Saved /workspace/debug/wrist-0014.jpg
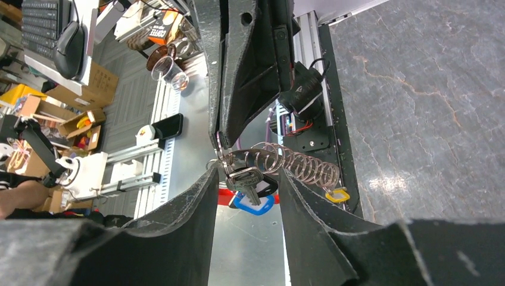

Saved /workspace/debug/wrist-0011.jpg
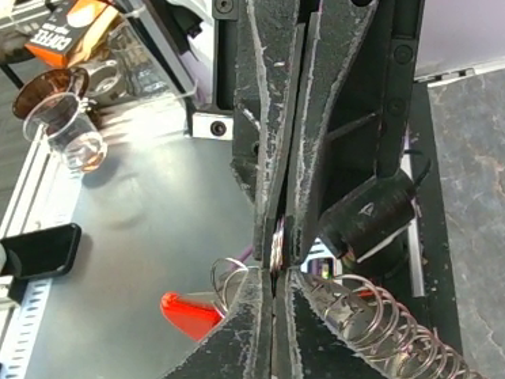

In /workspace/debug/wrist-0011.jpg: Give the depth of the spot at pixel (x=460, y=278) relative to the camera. 22.1 in
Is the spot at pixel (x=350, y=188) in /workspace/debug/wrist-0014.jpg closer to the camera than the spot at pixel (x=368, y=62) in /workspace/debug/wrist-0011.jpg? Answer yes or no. no
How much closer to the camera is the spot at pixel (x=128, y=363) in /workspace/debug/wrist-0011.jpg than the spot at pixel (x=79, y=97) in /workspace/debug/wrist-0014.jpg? 76.6 in
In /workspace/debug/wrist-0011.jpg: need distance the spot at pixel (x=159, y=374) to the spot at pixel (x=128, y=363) 1.8 in
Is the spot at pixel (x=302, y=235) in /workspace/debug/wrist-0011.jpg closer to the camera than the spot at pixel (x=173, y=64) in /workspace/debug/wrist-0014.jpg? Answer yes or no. yes
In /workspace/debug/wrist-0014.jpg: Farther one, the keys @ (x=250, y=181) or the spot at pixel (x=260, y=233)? the spot at pixel (x=260, y=233)
